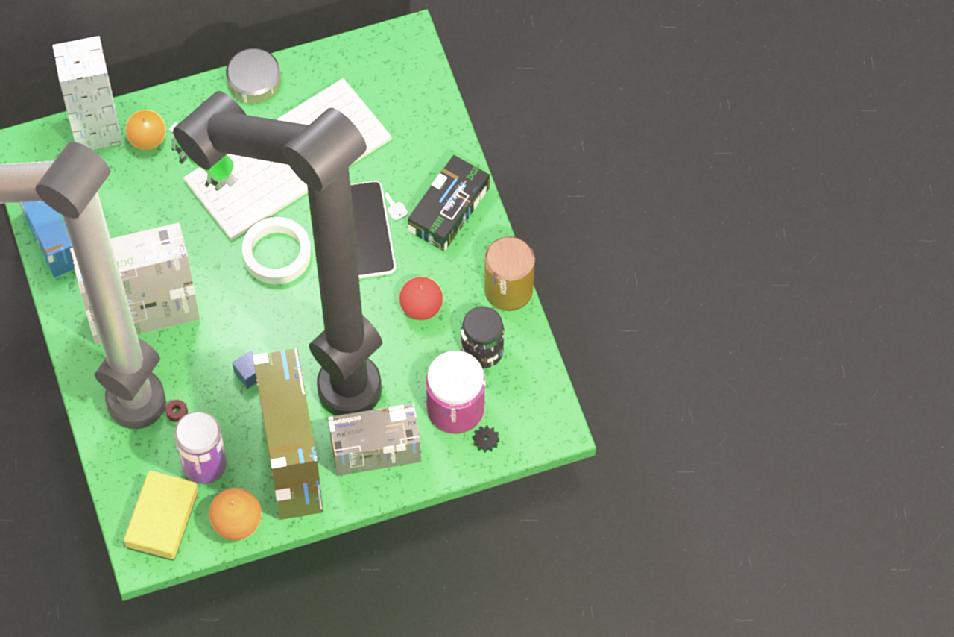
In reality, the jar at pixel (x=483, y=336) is 0.06 metres wide.
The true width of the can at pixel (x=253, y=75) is 0.08 metres.
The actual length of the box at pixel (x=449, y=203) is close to 0.14 metres.
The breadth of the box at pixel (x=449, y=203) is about 0.07 metres.
